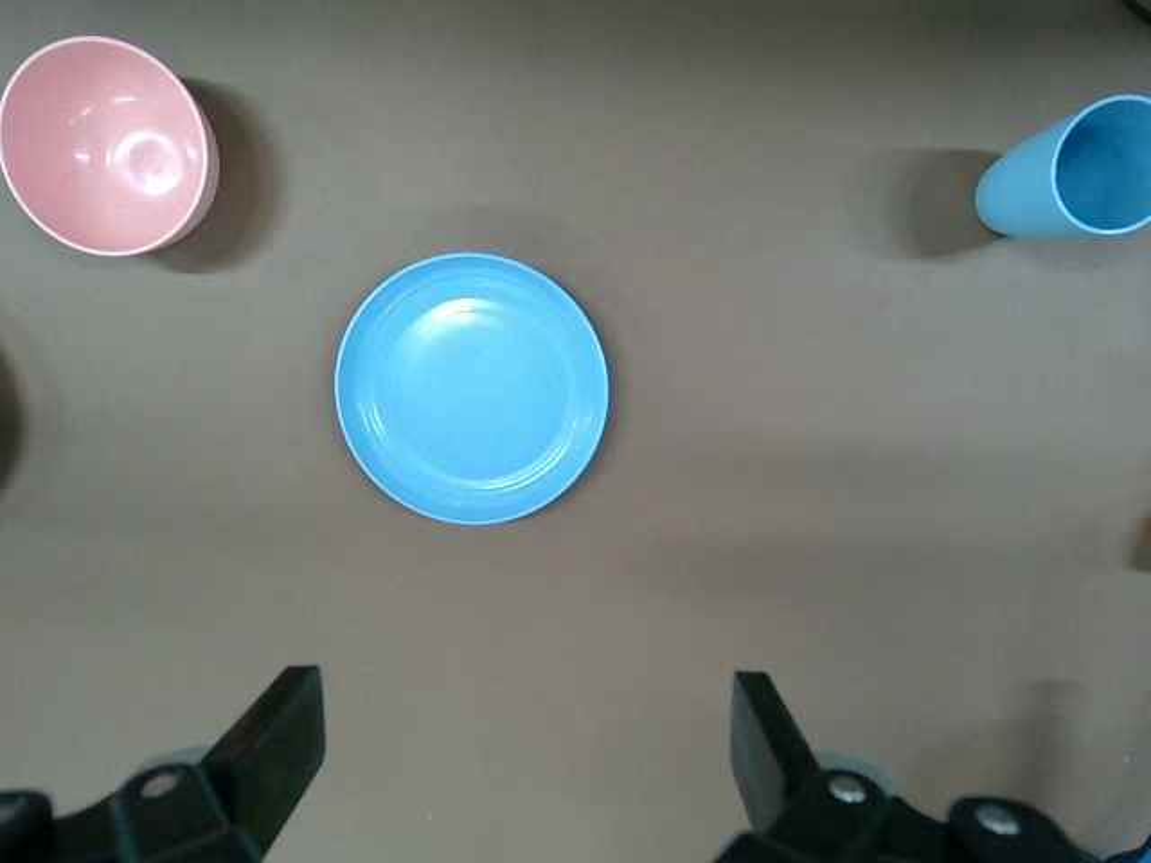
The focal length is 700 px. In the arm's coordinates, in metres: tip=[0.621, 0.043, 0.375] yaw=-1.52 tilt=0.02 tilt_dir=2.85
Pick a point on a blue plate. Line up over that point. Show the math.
Blue plate: at (472, 389)
Spot straight below the gripper: (564, 447)
Gap right in the picture ≈ -0.069 m
Gap up in the picture ≈ 0.044 m
Picture right, in the arm's axes = (cos(yaw), sin(yaw)) = (cos(-1.52), sin(-1.52)) = (0.051, -0.999)
Picture up, in the arm's axes = (-sin(yaw), cos(yaw)) = (0.999, 0.051)
Move = gap right × picture right + gap up × picture up = -0.069 × (0.051, -0.999) + 0.044 × (0.999, 0.051) = (0.040, 0.071) m
New position = tip + move = (0.621, 0.043) + (0.040, 0.071) = (0.661, 0.114) m
Length of the move = √(0.040² + 0.071²) = 0.081 m
Lined up before moving (within 0.02 m)? 0.081 ≥ 0.02, so no
